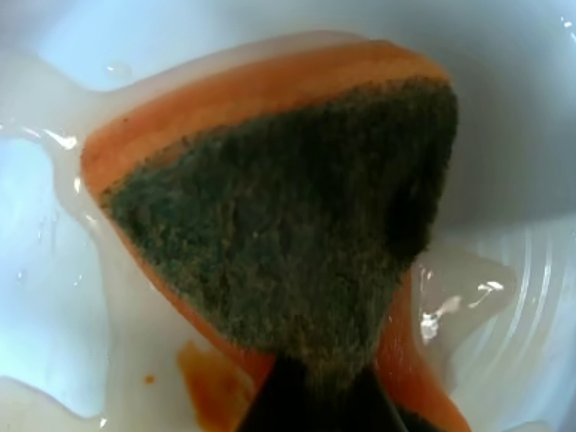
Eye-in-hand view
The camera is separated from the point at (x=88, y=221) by 8.6 centimetres.
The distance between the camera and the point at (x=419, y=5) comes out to 9.0 centimetres.
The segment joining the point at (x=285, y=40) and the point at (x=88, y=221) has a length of 4.7 centimetres.
